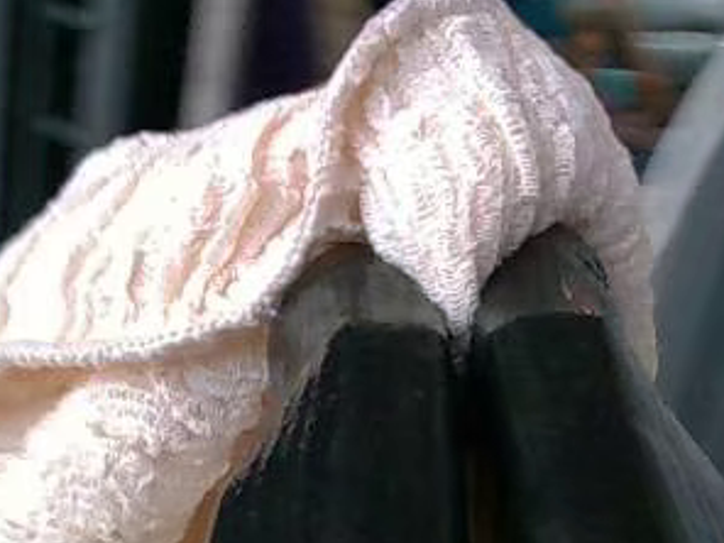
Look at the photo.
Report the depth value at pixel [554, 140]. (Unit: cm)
The depth is 8.3 cm.
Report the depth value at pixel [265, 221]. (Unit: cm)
The depth is 9.7 cm.
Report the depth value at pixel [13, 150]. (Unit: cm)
The depth is 113.6 cm.
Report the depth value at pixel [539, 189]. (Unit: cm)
The depth is 8.1 cm.
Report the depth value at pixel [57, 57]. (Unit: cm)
The depth is 109.4 cm.
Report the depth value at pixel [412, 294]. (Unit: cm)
The depth is 7.8 cm.
